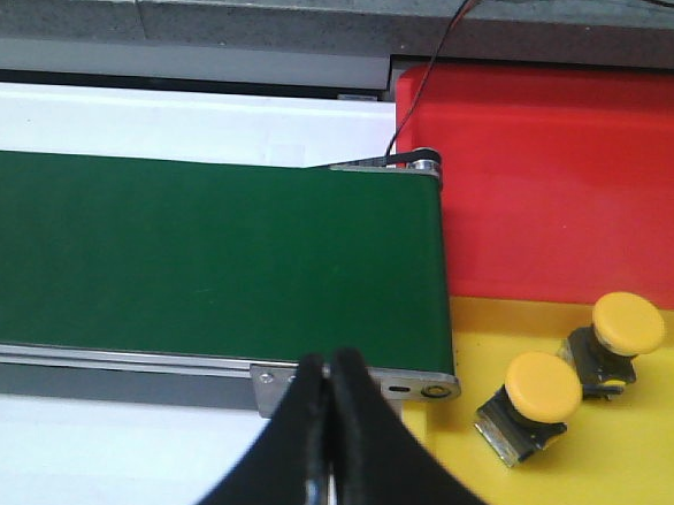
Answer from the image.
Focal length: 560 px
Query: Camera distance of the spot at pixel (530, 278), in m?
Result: It's 0.425 m away.
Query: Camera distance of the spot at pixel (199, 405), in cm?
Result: It's roughly 36.7 cm from the lens.
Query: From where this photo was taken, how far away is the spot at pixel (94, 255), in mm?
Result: It's 352 mm away.
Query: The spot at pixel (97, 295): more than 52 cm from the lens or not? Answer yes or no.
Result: no
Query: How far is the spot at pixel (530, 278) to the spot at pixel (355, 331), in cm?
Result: They're about 17.1 cm apart.
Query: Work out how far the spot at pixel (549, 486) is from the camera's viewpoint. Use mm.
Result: Somewhere near 337 mm.
